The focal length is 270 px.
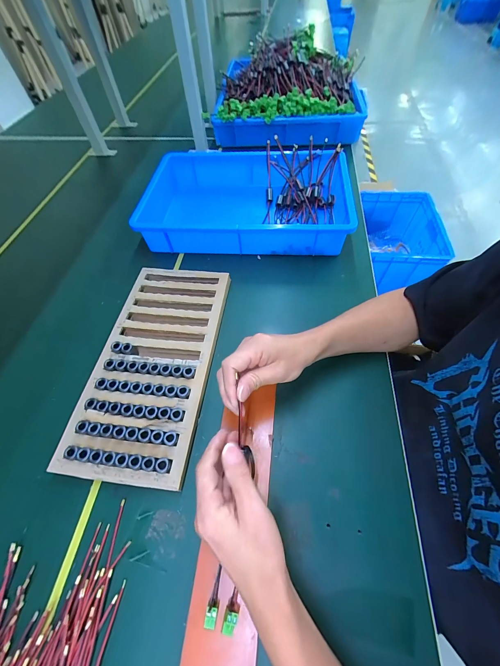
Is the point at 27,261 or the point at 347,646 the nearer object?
the point at 347,646

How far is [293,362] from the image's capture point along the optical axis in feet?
1.047

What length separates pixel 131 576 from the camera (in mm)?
296

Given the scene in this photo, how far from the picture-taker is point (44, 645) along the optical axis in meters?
0.266

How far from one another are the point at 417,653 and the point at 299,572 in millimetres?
120

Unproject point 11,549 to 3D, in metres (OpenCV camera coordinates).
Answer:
(-0.271, 0.246, 0.304)

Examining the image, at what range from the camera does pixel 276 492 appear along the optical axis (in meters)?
0.329

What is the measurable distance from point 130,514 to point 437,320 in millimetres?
467

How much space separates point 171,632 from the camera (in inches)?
10.70

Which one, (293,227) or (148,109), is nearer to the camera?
(293,227)

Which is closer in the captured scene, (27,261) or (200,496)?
(200,496)

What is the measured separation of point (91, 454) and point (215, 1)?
1.655 metres

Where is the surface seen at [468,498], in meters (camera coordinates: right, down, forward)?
(0.226, 0.171, 0.277)

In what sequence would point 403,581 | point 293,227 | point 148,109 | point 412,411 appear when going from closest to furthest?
point 403,581, point 412,411, point 293,227, point 148,109

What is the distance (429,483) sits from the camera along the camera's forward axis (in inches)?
13.16

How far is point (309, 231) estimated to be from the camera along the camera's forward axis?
18.69 inches

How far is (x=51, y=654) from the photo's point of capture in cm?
26.1

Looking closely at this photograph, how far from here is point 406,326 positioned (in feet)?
1.253

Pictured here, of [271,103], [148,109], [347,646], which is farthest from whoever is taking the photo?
[148,109]

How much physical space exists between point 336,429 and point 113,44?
2.840 metres

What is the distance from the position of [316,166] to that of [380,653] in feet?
2.536

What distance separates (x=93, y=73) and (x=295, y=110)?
0.559 meters

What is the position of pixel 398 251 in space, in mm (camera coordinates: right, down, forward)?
(619, -340, 1110)
